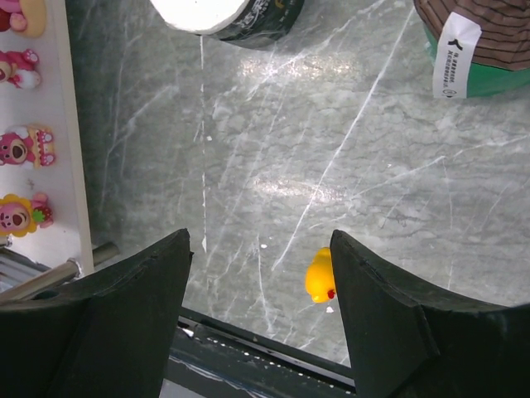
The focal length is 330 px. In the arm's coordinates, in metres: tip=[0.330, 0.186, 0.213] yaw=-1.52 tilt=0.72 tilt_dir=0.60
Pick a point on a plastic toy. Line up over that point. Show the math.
Plastic toy: pixel (21, 213)
Where the gripper would land: (353, 165)
Offset right in the image ≈ -0.392 m
Offset up in the image ≈ -0.072 m
Image right, in the arm's axes = (cos(yaw), sin(yaw)) = (cos(-1.52), sin(-1.52)) = (0.051, -0.999)
Image up, in the arm's axes = (-sin(yaw), cos(yaw)) = (0.999, 0.051)
Move = offset right × image right + offset up × image up = -0.392 × (0.051, -0.999) + (-0.072) × (0.999, 0.051) = (-0.092, 0.388) m
Goal = tip + move = (0.330, 0.186) + (-0.092, 0.388) = (0.238, 0.574) m
Distance to move = √((-0.092)² + 0.388²) = 0.399 m
Lined up already (within 0.02 m)? 0.399 ≥ 0.02, so no
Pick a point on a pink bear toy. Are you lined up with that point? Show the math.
Pink bear toy: pixel (17, 65)
Where the gripper would land: (353, 165)
Offset right in the image ≈ -0.352 m
Offset up in the image ≈ 0.102 m
Image right, in the arm's axes = (cos(yaw), sin(yaw)) = (cos(-1.52), sin(-1.52)) = (0.051, -0.999)
Image up, in the arm's axes = (-sin(yaw), cos(yaw)) = (0.999, 0.051)
Move = offset right × image right + offset up × image up = -0.352 × (0.051, -0.999) + 0.102 × (0.999, 0.051) = (0.084, 0.357) m
Goal = tip + move = (0.330, 0.186) + (0.084, 0.357) = (0.414, 0.543) m
Distance to move = √(0.084² + 0.357²) = 0.367 m
Lined up (within 0.02 m)? 0.367 ≥ 0.02, so no
